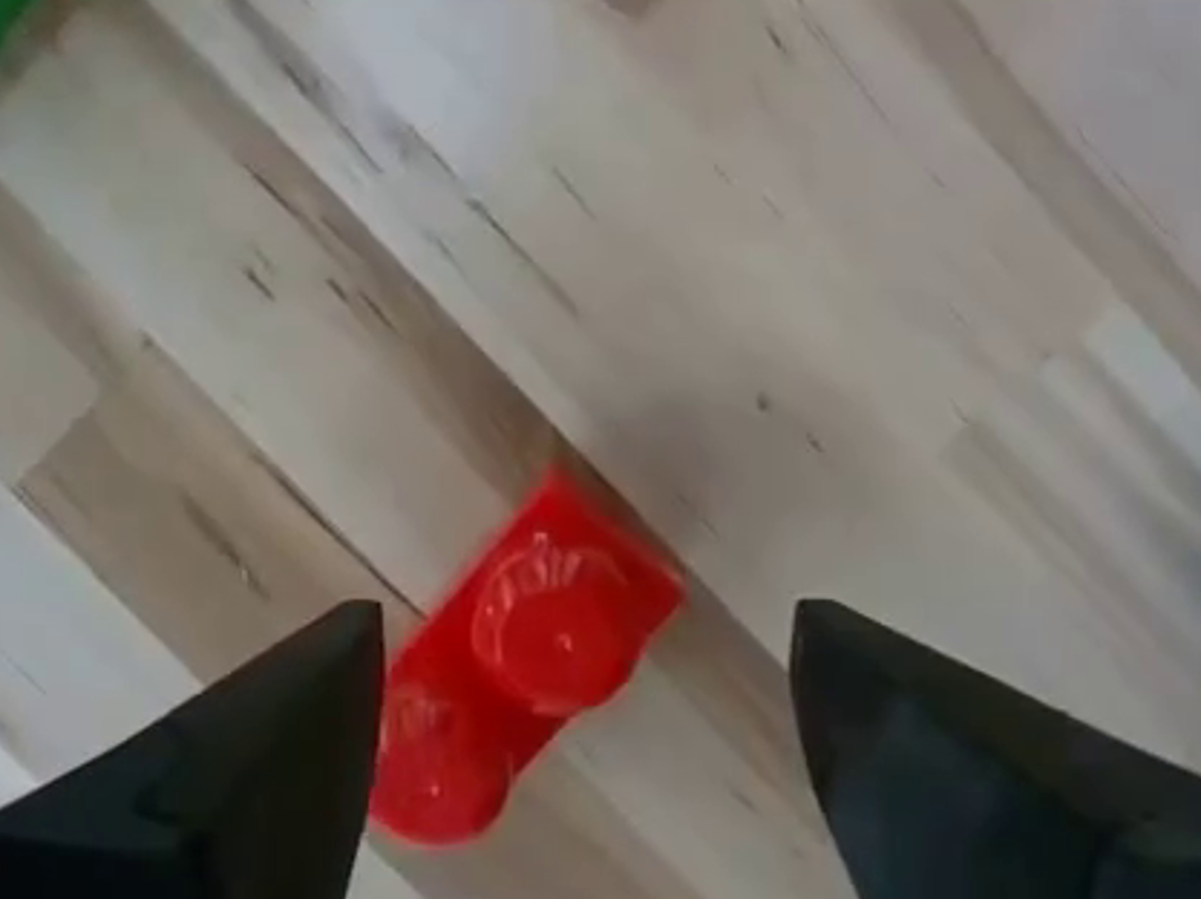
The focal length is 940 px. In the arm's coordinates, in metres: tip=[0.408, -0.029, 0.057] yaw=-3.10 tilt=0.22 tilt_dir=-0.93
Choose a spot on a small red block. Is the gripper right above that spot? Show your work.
Small red block: at (514, 658)
Where the gripper would land: (607, 572)
Offset right in the image ≈ -0.014 m
Offset up in the image ≈ -0.011 m
Image right, in the arm's axes = (cos(yaw), sin(yaw)) = (cos(-3.10), sin(-3.10)) = (-0.999, -0.042)
Image up, in the arm's axes = (-sin(yaw), cos(yaw)) = (0.042, -0.999)
Move = offset right × image right + offset up × image up = -0.014 × (-0.999, -0.042) + (-0.011) × (0.042, -0.999) = (0.014, 0.012) m
Target = tip + move = (0.408, -0.029) + (0.014, 0.012) = (0.422, -0.017) m
Length of the move = √(0.014² + 0.012²) = 0.018 m
Lined up (within 0.02 m)? 0.018 < 0.02, so yes
